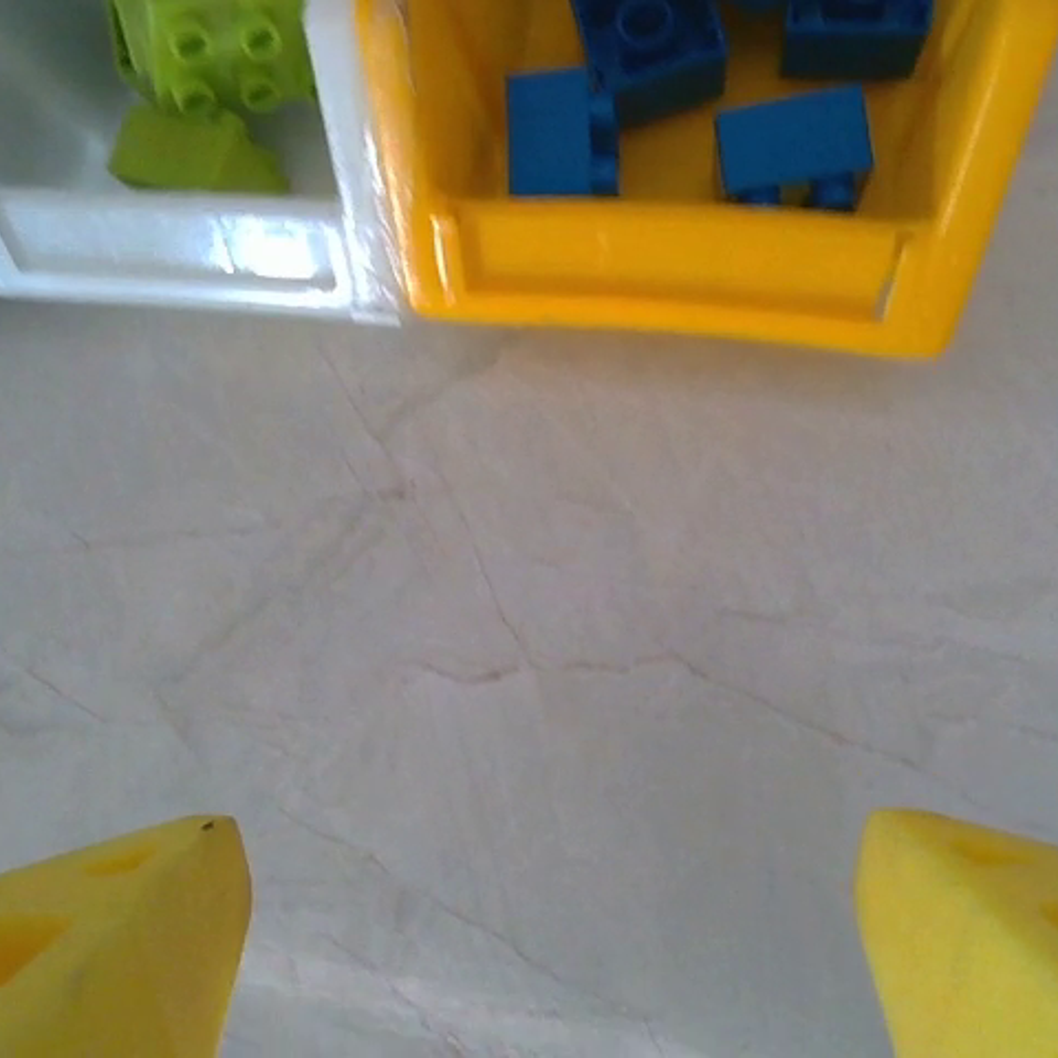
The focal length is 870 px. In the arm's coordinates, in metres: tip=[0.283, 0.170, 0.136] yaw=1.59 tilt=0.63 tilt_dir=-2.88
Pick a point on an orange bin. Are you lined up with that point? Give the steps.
Orange bin: at (677, 276)
Spot straight below the gripper: (634, 749)
Gap right in the image ≈ 0.015 m
Gap up in the image ≈ 0.102 m
Image right, in the arm's axes = (cos(yaw), sin(yaw)) = (cos(1.59), sin(1.59)) = (-0.019, 1.000)
Image up, in the arm's axes = (-sin(yaw), cos(yaw)) = (-1.000, -0.019)
Move = gap right · image right + gap up · image up = 0.015 · (-0.019, 1.000) + 0.102 · (-1.000, -0.019) = (-0.102, 0.013) m
New position = tip + move = (0.283, 0.170) + (-0.102, 0.013) = (0.181, 0.183) m
Distance to move = √((-0.102)² + 0.013²) = 0.103 m
Lined up (within 0.02 m)? 0.103 ≥ 0.02, so no
